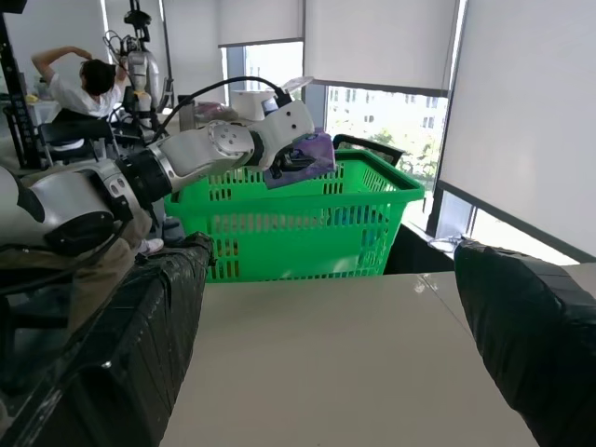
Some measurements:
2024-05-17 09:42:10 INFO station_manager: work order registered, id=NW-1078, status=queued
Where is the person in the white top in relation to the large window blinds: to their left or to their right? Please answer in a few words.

To their left.

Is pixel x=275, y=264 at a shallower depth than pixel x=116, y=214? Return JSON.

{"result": false}

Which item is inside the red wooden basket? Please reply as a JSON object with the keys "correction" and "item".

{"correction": "The basket is green and appears to be plastic, not red and wooden.", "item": "A purple packet is held by the robot arm at the basket's rim."}

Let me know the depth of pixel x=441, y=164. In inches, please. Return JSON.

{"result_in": 50.7}

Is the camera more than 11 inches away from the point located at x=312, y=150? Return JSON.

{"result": true}

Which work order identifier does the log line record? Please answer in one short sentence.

The recorded work order identifier is NW-1078.

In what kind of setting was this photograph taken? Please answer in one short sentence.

It was taken indoors, in a room with windows and pale roller blinds.

